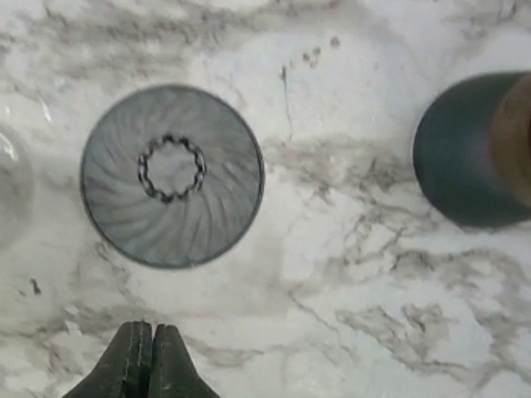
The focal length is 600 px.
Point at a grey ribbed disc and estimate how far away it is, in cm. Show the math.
Position in the image: (174, 165)
Opposite edges: (82, 176), (263, 176)
Size in pixels = 263 - 82 = 181 px
Physical size ≈ 10.9 cm
Depth = focal length * physical size / size in pixels = 600 * 10.9 / 181 = 36.1 cm
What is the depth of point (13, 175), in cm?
36.1
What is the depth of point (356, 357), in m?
0.37
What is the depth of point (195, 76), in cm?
35.7
